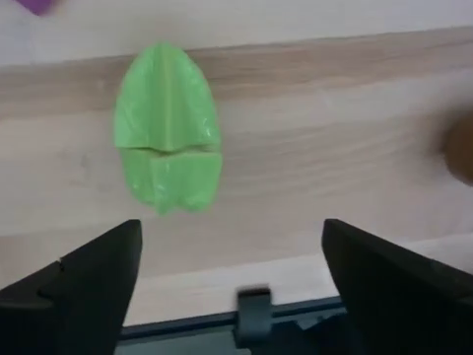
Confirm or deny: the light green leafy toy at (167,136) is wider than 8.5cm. Nope.
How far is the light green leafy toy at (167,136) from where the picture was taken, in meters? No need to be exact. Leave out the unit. 0.13
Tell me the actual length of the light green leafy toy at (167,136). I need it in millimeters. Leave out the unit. 69
